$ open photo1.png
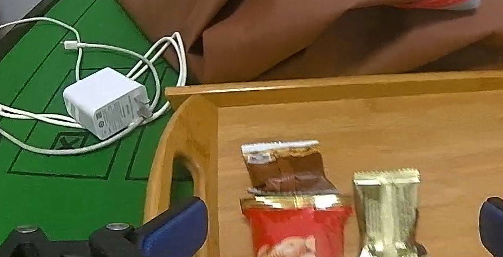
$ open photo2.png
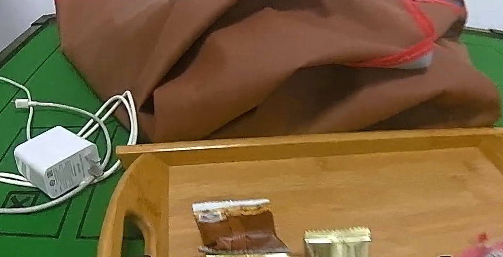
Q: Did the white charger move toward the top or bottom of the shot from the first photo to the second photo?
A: Bottom.
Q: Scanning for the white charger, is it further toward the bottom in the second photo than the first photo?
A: Yes.
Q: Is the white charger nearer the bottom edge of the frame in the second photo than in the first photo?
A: Yes.
